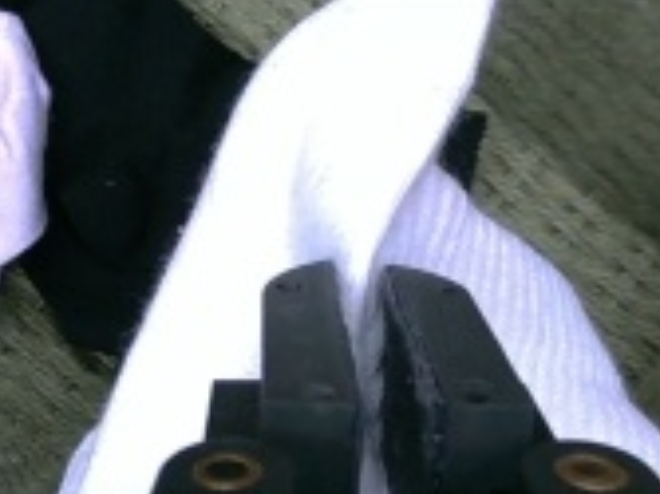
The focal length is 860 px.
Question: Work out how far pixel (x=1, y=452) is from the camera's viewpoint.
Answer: around 289 mm

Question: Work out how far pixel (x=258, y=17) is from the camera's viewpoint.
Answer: around 325 mm

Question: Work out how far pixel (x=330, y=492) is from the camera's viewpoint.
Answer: around 77 mm

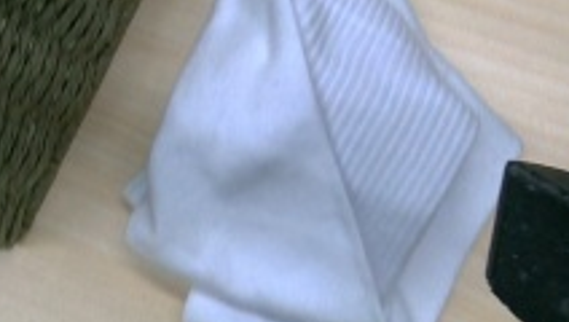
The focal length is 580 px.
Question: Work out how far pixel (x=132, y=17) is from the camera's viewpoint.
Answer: around 226 mm

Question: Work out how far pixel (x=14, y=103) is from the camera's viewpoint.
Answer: around 162 mm

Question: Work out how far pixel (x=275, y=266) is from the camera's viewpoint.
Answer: around 209 mm

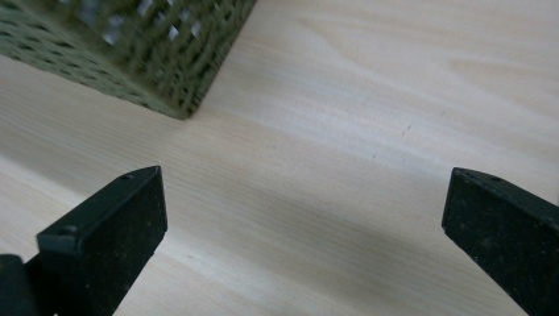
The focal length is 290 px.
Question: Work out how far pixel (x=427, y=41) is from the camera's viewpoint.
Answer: around 147 mm

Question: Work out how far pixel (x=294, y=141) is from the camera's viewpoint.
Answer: around 144 mm

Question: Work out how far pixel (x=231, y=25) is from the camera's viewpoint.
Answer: around 164 mm

